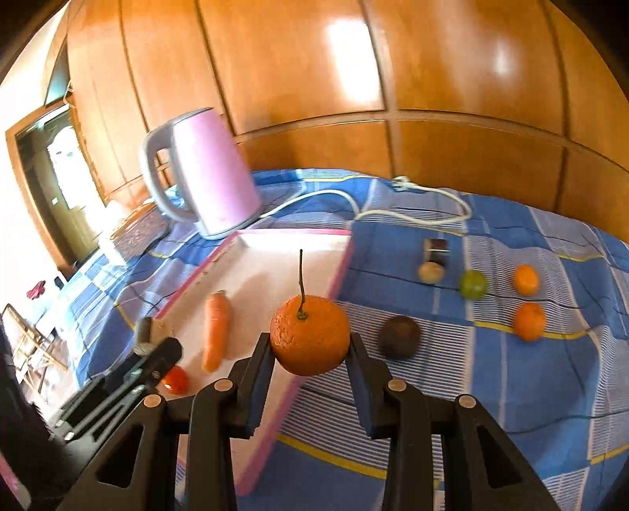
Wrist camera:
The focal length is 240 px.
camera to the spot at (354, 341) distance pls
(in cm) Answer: 11
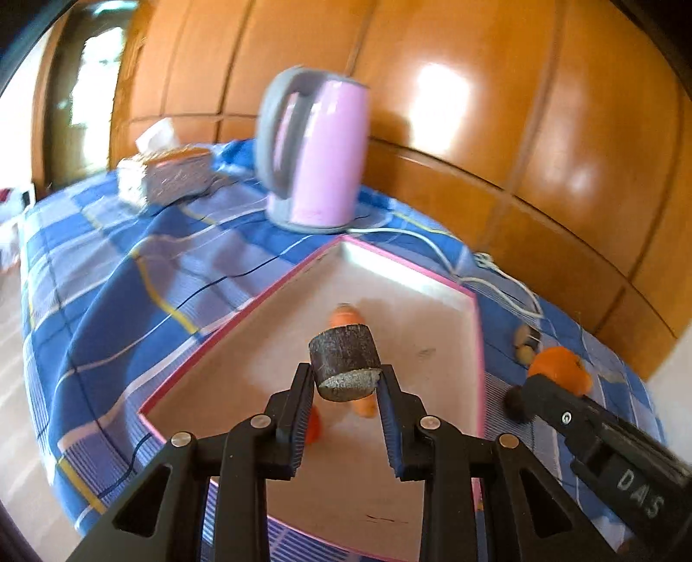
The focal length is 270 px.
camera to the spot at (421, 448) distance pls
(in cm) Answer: 7
